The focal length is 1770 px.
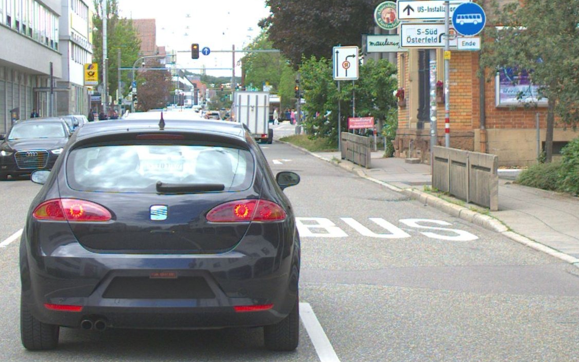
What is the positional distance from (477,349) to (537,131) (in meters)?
30.7

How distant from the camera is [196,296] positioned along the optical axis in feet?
33.0

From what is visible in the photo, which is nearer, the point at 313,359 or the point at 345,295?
the point at 313,359

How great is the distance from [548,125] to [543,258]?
75.5ft

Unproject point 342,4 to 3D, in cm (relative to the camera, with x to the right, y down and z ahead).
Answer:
(209, -694, 7013)

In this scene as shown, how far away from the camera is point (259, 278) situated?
10.1m

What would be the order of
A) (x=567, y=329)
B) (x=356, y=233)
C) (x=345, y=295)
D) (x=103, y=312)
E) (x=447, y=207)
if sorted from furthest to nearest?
(x=447, y=207) → (x=356, y=233) → (x=345, y=295) → (x=567, y=329) → (x=103, y=312)

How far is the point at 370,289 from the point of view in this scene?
15246 mm

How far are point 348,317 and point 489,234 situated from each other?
9632mm

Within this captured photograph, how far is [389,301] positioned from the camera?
46.9ft

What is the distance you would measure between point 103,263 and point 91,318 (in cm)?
32

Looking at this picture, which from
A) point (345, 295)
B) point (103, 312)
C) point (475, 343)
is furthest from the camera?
point (345, 295)

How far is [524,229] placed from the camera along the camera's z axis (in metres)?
22.5

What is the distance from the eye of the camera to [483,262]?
18226mm

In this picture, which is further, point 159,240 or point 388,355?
point 388,355

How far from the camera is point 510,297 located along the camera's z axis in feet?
48.4

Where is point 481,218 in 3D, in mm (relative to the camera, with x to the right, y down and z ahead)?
(2720, 527, 25172)

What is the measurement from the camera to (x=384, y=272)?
665 inches

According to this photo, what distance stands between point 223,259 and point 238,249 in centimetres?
11

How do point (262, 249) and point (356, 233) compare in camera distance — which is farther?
point (356, 233)

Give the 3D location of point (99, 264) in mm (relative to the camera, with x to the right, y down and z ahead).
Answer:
(-1098, 479, 10175)

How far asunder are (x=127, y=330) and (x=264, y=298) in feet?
2.65

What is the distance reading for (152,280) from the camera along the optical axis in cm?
1003
